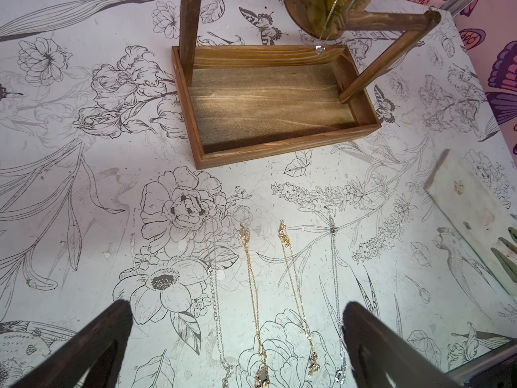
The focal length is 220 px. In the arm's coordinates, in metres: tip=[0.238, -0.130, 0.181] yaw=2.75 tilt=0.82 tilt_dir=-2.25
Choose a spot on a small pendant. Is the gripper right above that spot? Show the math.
Small pendant: at (313, 367)
Going straight down, the gripper lands at: (195, 282)
Offset right in the picture ≈ 0.149 m
Offset up in the picture ≈ -0.095 m
Picture right, in the arm's axes = (cos(yaw), sin(yaw)) = (cos(2.75), sin(2.75)) = (-0.924, 0.382)
Picture up, in the arm's axes = (-sin(yaw), cos(yaw)) = (-0.382, -0.924)
Move = offset right × picture right + offset up × picture up = 0.149 × (-0.924, 0.382) + (-0.095) × (-0.382, -0.924) = (-0.101, 0.145) m
Goal = tip + move = (0.238, -0.130) + (-0.101, 0.145) = (0.137, 0.015) m
Length of the move = √((-0.101)² + 0.145²) = 0.177 m
Lined up (within 0.02 m)? 0.177 ≥ 0.02, so no
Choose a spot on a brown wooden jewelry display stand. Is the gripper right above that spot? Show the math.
Brown wooden jewelry display stand: at (268, 100)
Going straight down, the gripper lands at: (195, 282)
Offset right in the picture ≈ 0.100 m
Offset up in the picture ≈ 0.250 m
Picture right, in the arm's axes = (cos(yaw), sin(yaw)) = (cos(2.75), sin(2.75)) = (-0.924, 0.382)
Picture up, in the arm's axes = (-sin(yaw), cos(yaw)) = (-0.382, -0.924)
Move = offset right × picture right + offset up × picture up = 0.100 × (-0.924, 0.382) + 0.250 × (-0.382, -0.924) = (-0.188, -0.193) m
Goal = tip + move = (0.238, -0.130) + (-0.188, -0.193) = (0.050, -0.323) m
Length of the move = √((-0.188)² + (-0.193)²) = 0.269 m
Lined up (within 0.02 m)? 0.269 ≥ 0.02, so no
